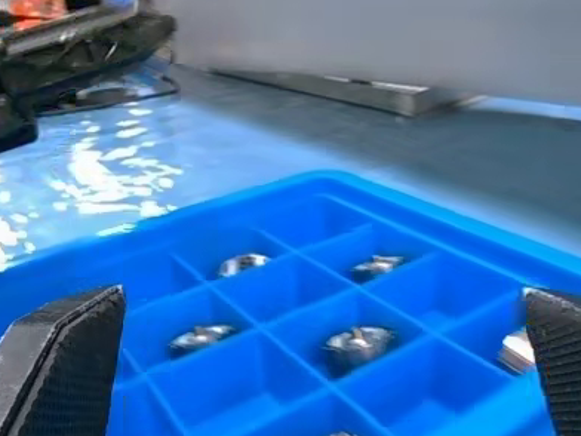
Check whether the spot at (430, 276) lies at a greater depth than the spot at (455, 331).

Yes.

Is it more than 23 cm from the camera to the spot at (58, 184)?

Yes.

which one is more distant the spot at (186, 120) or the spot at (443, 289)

The spot at (186, 120).

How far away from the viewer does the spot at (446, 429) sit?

17.0 cm.

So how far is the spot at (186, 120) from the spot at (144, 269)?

50.6 cm.

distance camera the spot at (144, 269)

31.8 cm.

